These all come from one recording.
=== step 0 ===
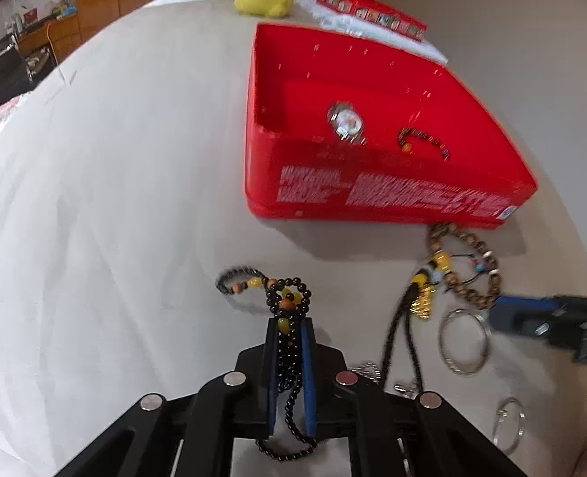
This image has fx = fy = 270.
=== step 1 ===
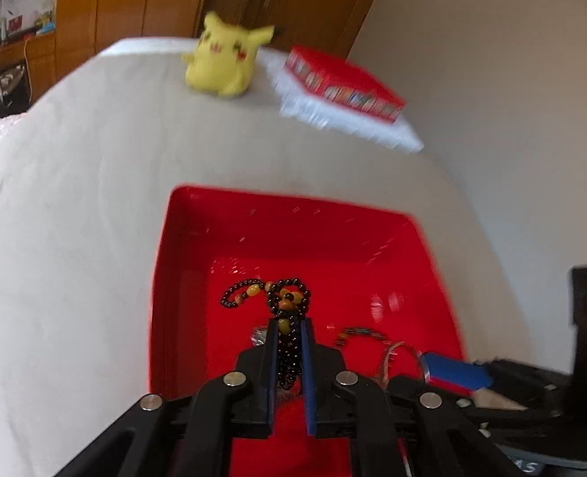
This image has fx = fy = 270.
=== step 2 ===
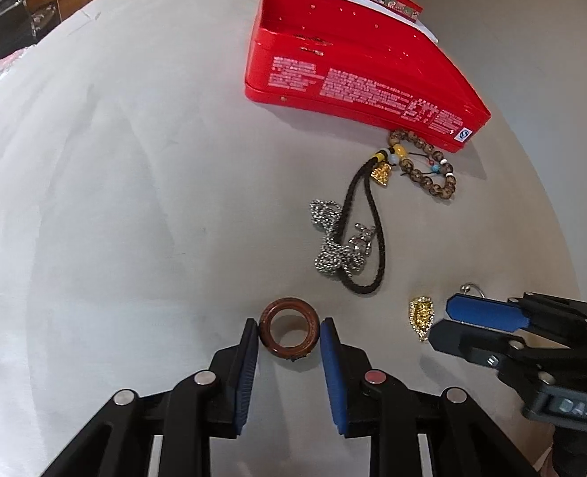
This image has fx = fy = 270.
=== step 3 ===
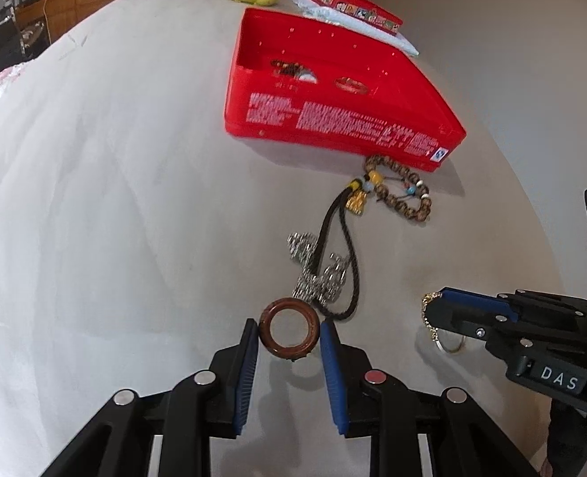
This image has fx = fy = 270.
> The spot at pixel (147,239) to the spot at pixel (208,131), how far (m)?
Approximately 0.115 m.
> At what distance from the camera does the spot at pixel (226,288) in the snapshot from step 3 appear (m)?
Approximately 0.161 m.
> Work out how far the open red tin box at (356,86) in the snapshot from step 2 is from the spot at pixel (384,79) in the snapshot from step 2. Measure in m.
Approximately 0.025 m.
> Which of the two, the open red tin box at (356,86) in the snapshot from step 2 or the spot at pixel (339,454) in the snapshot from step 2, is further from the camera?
The open red tin box at (356,86) in the snapshot from step 2.
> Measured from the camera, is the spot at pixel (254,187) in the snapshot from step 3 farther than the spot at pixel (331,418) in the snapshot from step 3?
Yes.
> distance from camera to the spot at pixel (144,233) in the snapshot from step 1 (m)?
Approximately 0.243 m.
